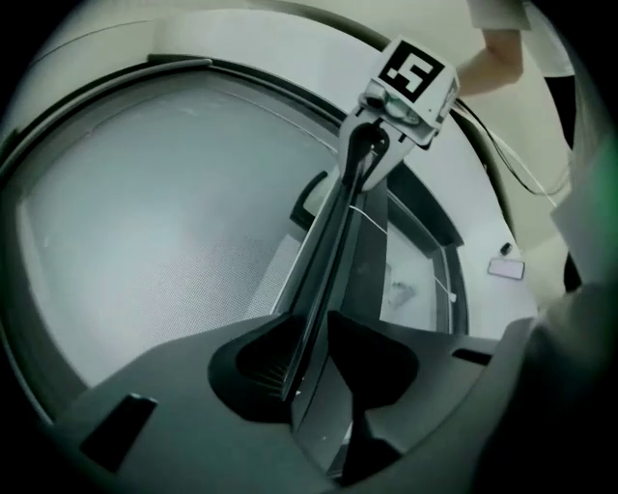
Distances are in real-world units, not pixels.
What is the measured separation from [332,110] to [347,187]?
1.331ft

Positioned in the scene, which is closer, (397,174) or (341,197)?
(341,197)

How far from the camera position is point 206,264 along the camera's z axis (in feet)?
0.557

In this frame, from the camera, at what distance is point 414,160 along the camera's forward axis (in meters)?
0.440

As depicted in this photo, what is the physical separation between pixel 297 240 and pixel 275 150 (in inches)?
9.95

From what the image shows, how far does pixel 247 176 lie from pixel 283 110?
35.7cm

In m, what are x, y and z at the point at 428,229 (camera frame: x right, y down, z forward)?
(0.619, -0.084, 0.637)

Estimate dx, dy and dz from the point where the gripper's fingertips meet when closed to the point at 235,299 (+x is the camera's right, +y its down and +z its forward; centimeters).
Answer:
(-10.4, 1.7, 6.0)

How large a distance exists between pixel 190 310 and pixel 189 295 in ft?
0.059

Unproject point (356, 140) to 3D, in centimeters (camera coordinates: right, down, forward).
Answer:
(6.6, -14.7, 17.3)

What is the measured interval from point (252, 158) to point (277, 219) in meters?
0.163

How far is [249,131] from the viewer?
312 millimetres

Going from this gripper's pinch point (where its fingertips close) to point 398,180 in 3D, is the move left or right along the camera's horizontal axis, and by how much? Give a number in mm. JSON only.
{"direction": "right", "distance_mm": 353}

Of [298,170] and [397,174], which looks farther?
[397,174]

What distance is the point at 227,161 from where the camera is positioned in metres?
0.247

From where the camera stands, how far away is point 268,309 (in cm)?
18.2

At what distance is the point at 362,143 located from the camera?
7.17 inches

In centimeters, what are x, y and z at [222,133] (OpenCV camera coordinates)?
(-21.1, -27.1, 27.0)

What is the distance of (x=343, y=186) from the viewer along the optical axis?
0.197 metres

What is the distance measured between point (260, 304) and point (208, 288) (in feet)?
0.233

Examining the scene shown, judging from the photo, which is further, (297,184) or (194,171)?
(297,184)

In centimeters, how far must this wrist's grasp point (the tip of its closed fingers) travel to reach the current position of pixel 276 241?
14.6

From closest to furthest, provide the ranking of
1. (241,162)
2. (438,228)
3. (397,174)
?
(241,162) < (397,174) < (438,228)

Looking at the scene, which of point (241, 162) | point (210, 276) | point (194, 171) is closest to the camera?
point (210, 276)

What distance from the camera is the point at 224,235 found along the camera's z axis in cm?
19.6

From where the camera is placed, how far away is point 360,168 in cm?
20.8
